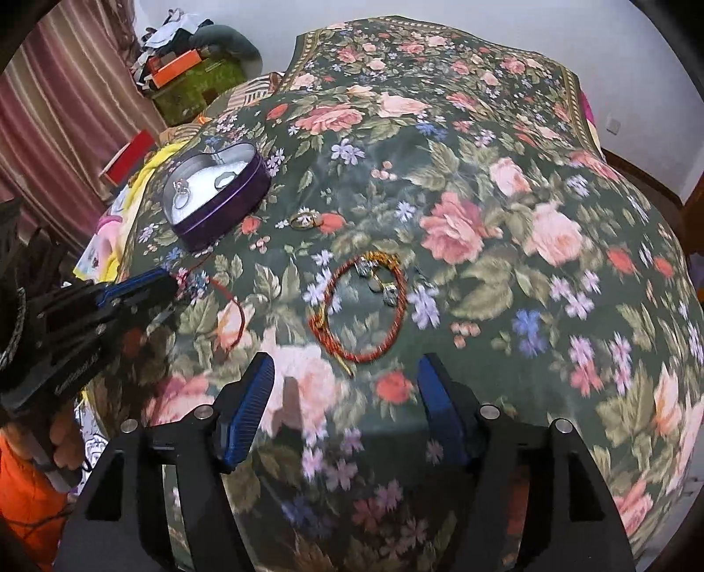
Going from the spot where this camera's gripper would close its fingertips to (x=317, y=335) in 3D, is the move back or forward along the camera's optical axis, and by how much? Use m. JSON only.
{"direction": "forward", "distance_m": 0.024}

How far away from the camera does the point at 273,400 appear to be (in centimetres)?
13.7

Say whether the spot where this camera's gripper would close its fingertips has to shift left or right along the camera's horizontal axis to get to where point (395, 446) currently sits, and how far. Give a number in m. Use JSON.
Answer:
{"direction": "right", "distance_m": 0.023}

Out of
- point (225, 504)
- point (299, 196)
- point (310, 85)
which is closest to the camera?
point (225, 504)

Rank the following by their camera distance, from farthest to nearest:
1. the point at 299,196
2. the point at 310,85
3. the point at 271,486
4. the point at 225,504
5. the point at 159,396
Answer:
the point at 310,85, the point at 299,196, the point at 159,396, the point at 271,486, the point at 225,504

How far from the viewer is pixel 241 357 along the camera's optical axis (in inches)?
5.90

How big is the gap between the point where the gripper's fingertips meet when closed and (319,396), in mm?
24

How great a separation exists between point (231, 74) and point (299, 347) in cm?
182.6

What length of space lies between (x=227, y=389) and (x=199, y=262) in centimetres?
14.0

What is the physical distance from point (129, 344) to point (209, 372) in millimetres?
87

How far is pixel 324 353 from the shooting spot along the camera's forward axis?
0.15 m

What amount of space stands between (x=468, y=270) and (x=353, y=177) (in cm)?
11.0

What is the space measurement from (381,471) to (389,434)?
0.063 ft

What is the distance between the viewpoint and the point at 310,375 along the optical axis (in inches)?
5.60

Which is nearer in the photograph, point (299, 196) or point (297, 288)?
point (297, 288)

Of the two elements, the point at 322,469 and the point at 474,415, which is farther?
the point at 322,469

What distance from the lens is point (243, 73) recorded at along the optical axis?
126.0cm

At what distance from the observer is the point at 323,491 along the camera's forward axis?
101mm

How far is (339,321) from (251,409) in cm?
8.0

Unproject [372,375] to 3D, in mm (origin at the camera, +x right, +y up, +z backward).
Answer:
(16, -45, -138)

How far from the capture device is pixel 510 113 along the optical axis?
0.37 meters

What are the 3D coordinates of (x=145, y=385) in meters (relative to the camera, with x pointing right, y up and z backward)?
(-0.138, -0.066, -0.145)

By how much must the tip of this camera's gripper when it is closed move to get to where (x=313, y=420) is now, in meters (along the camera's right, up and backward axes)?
(-0.016, -0.030, 0.000)

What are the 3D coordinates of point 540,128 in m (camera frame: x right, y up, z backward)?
(0.386, 0.319, -0.355)

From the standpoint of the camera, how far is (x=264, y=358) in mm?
108

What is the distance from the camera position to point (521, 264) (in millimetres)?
131

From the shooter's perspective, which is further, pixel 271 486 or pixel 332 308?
pixel 332 308
